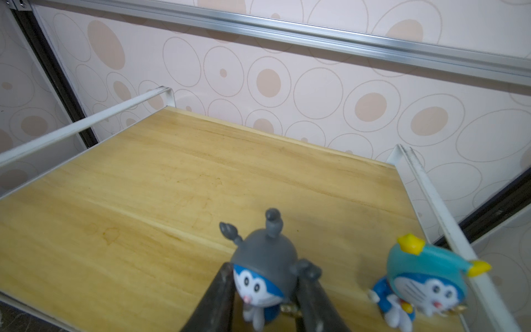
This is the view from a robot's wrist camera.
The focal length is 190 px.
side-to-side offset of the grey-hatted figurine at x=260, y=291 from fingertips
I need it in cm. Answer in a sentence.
Seen from the wrist camera, the grey-hatted figurine at x=260, y=291 is offset from the fingertips by 0.2 cm left.

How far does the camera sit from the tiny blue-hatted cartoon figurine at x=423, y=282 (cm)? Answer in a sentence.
From where the picture was taken, the tiny blue-hatted cartoon figurine at x=423, y=282 is about 7.8 cm away.

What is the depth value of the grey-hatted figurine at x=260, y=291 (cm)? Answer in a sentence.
Relative to the camera, the grey-hatted figurine at x=260, y=291 sits at a depth of 7.1 cm.

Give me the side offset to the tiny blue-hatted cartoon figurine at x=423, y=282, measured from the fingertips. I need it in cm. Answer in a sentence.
Measured left/right from the fingertips, the tiny blue-hatted cartoon figurine at x=423, y=282 sits 6.7 cm right.

